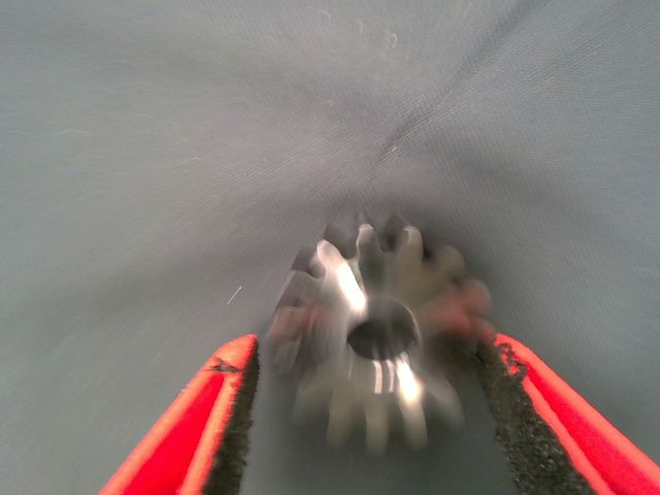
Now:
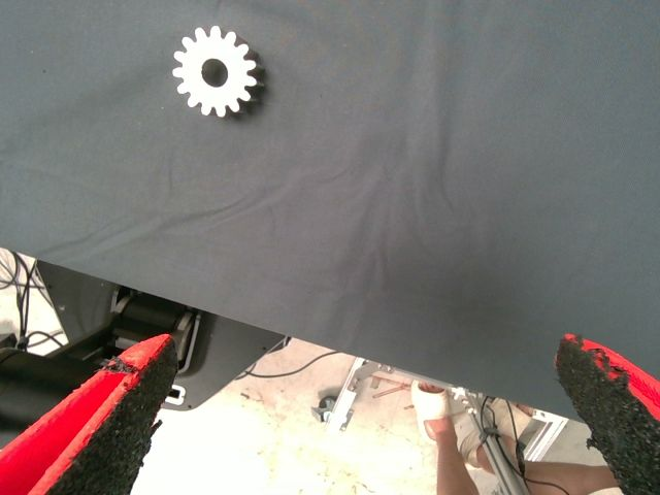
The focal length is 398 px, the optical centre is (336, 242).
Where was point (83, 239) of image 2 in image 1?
out of view
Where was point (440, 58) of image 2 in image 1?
out of view
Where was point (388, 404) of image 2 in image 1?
out of view
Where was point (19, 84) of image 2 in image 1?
out of view
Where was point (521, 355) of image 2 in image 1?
out of view
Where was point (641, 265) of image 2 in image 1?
out of view
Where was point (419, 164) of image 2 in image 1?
out of view
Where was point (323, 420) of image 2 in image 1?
out of view
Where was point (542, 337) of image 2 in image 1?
out of view
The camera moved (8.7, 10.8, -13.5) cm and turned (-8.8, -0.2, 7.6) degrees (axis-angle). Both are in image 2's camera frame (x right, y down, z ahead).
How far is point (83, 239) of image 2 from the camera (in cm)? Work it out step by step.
Same point in image 1: out of view, so can't triangulate
Depth ≈ 29.2 cm
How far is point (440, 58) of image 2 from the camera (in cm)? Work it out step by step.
Same point in image 1: out of view, so can't triangulate
Depth ≈ 27.0 cm
